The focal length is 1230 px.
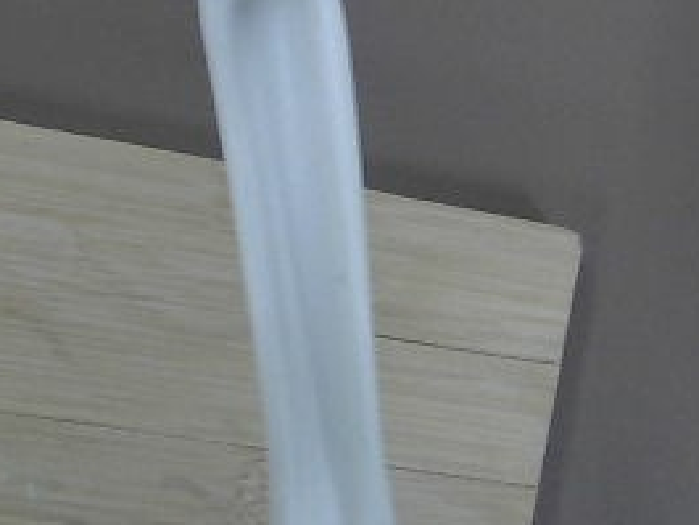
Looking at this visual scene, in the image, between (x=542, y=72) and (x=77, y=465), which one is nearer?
(x=77, y=465)

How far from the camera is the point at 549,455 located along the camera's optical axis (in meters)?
0.330

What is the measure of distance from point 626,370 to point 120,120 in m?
0.148

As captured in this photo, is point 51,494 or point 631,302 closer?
point 51,494

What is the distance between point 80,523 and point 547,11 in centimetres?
17.1

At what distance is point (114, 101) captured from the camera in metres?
0.290

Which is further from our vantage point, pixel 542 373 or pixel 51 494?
pixel 542 373

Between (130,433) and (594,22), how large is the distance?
0.158 m

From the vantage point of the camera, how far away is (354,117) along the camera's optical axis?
11.80 inches

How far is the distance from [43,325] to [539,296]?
12.0 centimetres

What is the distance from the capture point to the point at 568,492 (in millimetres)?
333

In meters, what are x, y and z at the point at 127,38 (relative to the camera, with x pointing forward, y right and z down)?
(0.289, -0.053, -0.054)

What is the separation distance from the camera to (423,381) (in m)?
0.302

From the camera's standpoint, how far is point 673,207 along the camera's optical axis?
0.333 m

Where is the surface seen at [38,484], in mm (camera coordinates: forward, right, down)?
(279, -70, 50)

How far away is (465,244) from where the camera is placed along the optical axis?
0.302 m

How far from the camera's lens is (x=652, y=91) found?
329 mm
